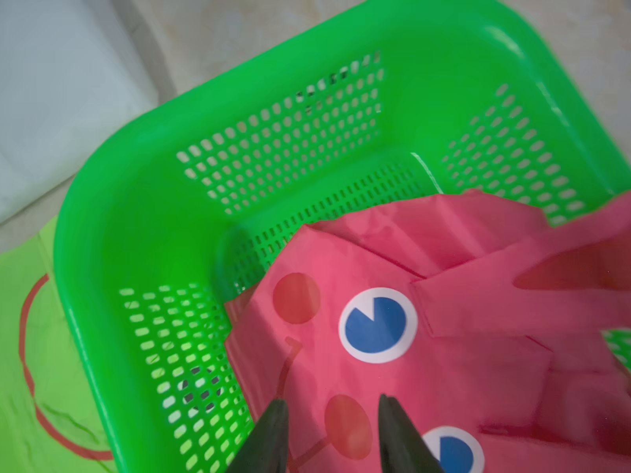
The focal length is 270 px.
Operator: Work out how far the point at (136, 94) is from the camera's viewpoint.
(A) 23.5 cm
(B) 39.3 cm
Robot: (A) 23.5 cm
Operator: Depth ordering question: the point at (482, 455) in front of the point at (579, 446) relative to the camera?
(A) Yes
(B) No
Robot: (B) No
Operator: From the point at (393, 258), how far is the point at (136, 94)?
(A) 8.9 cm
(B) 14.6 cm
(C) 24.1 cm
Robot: (C) 24.1 cm
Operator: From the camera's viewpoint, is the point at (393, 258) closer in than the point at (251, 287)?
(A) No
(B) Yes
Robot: (B) Yes
